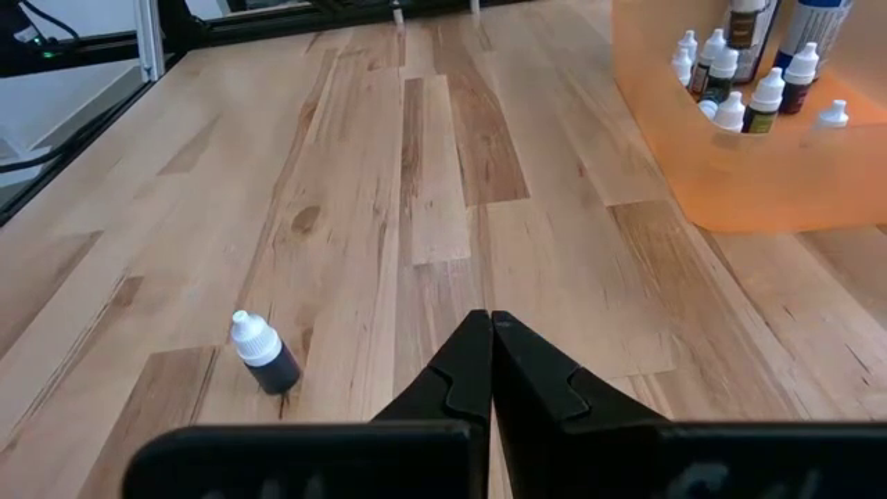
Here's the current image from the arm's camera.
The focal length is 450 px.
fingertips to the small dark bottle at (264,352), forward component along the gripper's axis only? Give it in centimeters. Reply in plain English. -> To be level with the small dark bottle at (264,352), the gripper must still advance 7.0 centimeters.
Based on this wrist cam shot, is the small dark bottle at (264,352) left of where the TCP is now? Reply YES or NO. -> YES.
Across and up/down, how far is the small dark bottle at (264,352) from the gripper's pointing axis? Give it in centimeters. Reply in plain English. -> The alignment correction needed for the small dark bottle at (264,352) in the gripper frame is 8.9 centimeters to the left and 5.4 centimeters down.
